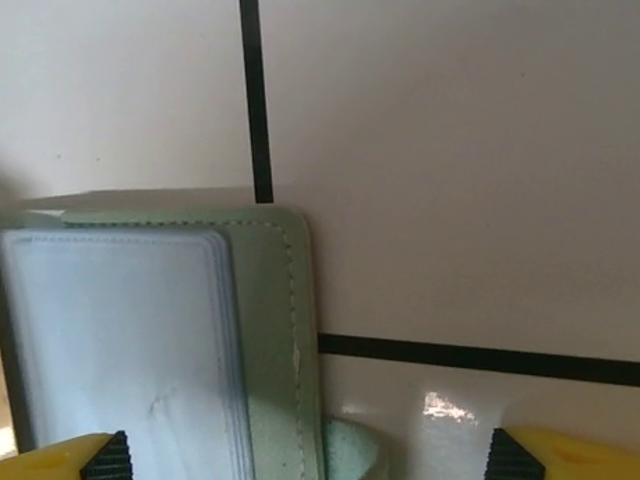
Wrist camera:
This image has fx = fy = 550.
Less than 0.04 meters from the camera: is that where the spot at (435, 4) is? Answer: No
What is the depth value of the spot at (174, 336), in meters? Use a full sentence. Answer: From where the picture was taken, the spot at (174, 336) is about 0.112 meters away.
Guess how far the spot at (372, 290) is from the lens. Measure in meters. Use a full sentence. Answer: Measured from the camera, the spot at (372, 290) is 0.098 meters away.
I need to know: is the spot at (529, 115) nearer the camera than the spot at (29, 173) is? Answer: Yes
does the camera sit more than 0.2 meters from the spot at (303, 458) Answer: No
